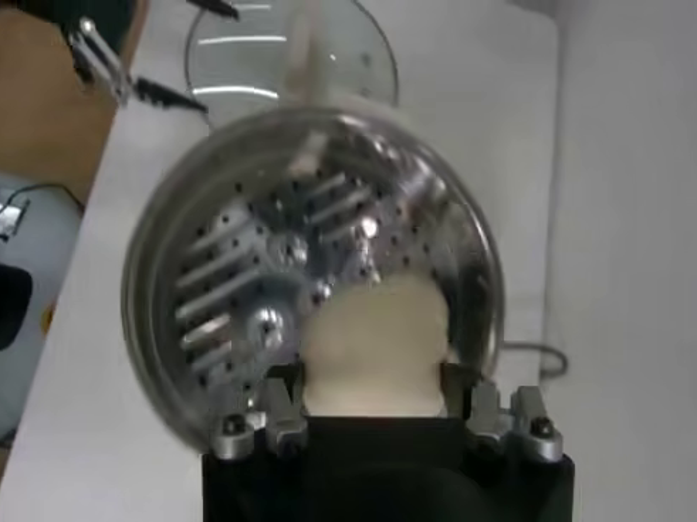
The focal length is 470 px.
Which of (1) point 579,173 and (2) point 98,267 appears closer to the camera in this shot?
(2) point 98,267

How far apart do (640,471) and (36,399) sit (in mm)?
608

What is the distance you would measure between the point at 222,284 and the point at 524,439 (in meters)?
0.31

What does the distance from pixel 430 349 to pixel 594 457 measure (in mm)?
371

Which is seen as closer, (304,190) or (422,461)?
(422,461)

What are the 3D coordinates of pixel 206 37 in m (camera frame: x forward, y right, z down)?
(0.605, -0.185, -0.292)

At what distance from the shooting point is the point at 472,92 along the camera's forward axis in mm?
669

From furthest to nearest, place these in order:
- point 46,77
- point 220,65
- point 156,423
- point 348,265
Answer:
point 46,77 → point 220,65 → point 156,423 → point 348,265

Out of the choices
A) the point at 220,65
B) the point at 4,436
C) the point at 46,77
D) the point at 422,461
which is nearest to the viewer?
the point at 422,461

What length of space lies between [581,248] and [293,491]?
561 millimetres

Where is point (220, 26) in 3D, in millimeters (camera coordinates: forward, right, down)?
(612, -169, -310)

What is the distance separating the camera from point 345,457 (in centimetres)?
14.0

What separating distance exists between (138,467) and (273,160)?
0.35 m

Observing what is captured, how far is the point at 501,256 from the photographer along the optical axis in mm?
624

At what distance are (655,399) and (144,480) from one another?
51.7 cm

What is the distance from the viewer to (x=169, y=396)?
0.36 meters

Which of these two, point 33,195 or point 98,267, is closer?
point 98,267

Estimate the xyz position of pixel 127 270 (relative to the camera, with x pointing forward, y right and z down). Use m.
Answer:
(0.329, -0.157, 0.007)

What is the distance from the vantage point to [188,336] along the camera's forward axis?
393mm

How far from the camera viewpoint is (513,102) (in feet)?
2.23

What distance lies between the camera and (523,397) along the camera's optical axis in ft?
0.55

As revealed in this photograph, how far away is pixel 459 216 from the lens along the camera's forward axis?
0.39 meters

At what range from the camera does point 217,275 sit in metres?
0.41
